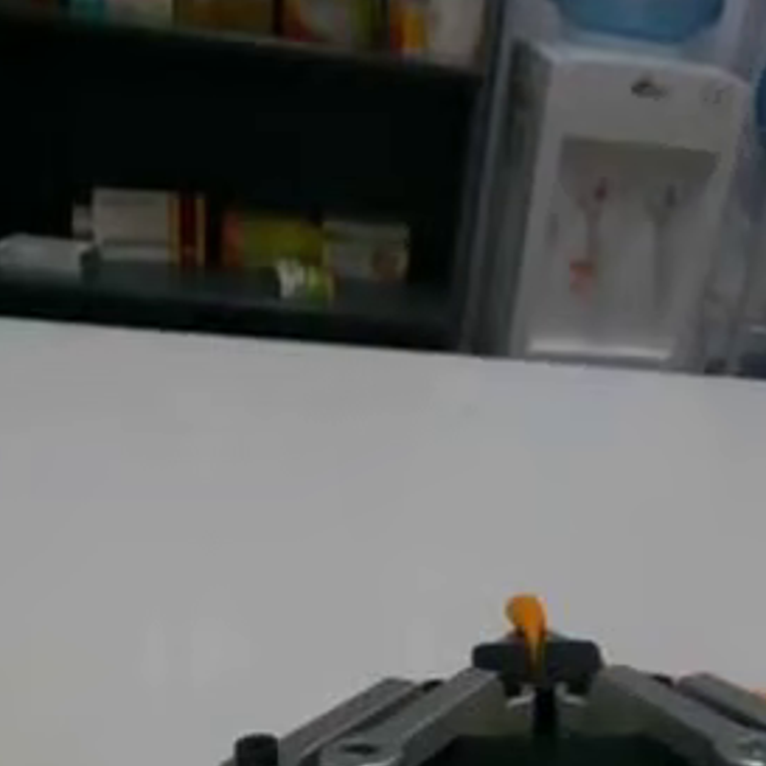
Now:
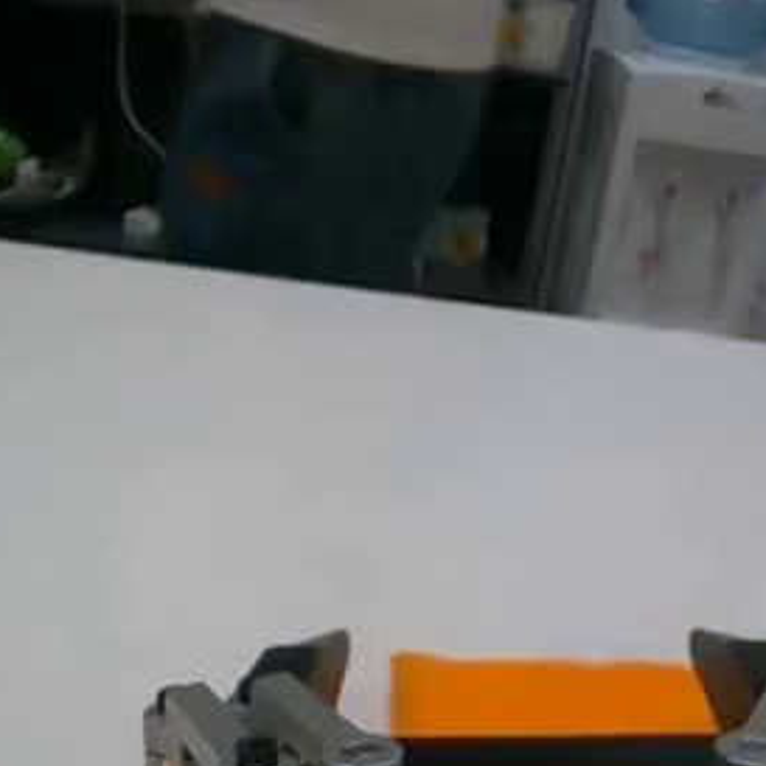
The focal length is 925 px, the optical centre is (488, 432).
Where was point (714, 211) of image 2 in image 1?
[650, 214]
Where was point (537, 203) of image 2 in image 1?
[462, 212]
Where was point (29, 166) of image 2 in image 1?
out of view
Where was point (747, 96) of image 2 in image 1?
[681, 85]
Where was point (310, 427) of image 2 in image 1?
[7, 555]
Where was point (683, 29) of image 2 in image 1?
[608, 14]
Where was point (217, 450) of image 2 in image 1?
out of view
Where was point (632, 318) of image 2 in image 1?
[568, 334]
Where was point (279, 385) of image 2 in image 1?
out of view
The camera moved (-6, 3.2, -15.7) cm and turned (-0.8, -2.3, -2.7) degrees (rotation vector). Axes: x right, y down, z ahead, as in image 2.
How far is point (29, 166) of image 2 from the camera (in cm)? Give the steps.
In image 1: out of view, so can't triangulate
Depth by eye ~ 150.5 cm
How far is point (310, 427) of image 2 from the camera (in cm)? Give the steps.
In image 1: (7, 555)
Lens distortion: small
Corrected for the turn = (7, 555) rotated by (0.8, 2.3, 2.7) degrees = (49, 518)
Parallax in x = 49 - 310 = -261 px
Pixels from centre = 49 - 488 = -439 px
Depth = (focal length * move right - pixels from centre * move ahead) / parallax = (925 * (-6) - (-439) * (-15.7)) / (-261) = (-5550 - 6892.3) / (-261) = -12442.3 / (-261) = 47.7 cm
